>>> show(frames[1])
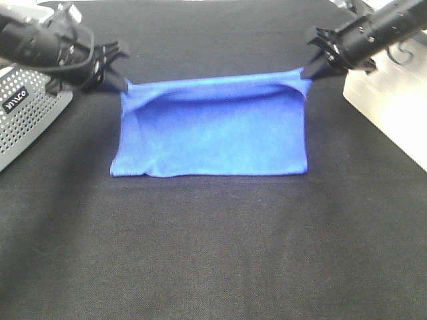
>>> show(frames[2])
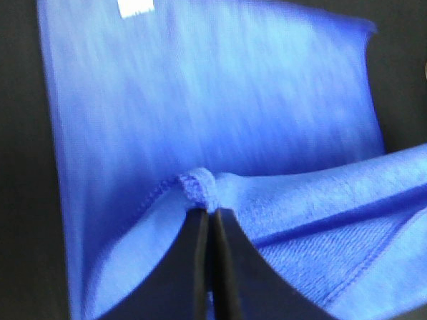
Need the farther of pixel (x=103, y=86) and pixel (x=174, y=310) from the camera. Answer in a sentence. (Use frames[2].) Of the pair pixel (x=103, y=86) and pixel (x=174, y=310), the one farther out is pixel (x=103, y=86).
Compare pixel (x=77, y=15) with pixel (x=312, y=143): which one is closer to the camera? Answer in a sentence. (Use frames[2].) Of pixel (x=312, y=143) and pixel (x=77, y=15), the one nearer the lens is pixel (x=77, y=15).
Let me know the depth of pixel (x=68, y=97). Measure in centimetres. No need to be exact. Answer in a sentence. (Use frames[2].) The estimated depth of pixel (x=68, y=97) from the camera is 23 centimetres.
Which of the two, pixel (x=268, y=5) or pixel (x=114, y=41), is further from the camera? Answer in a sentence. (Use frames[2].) Between pixel (x=268, y=5) and pixel (x=114, y=41), the object deeper in the scene is pixel (x=268, y=5).
